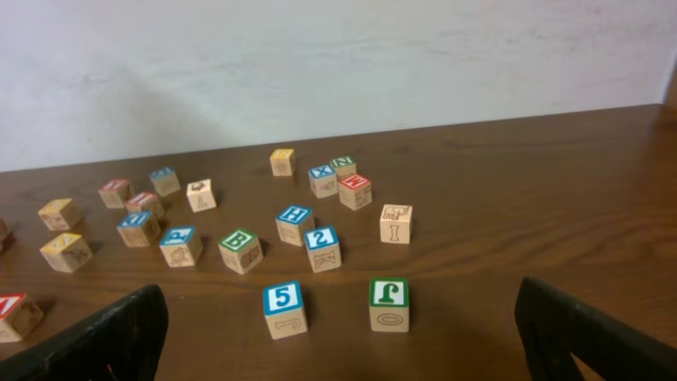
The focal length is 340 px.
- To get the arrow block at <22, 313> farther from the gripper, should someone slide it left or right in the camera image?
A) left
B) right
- A
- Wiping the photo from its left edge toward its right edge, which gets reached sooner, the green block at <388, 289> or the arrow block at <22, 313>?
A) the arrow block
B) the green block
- A
